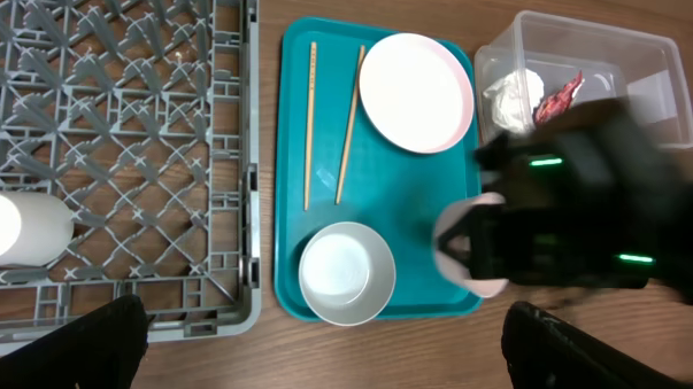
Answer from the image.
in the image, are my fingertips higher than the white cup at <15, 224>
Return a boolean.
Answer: False
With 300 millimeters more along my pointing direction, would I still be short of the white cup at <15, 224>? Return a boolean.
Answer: False
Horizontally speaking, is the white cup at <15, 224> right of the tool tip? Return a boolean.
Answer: False
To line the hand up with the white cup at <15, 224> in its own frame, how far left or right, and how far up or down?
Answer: Left: 257 millimeters, down: 93 millimeters
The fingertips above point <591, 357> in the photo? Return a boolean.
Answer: True
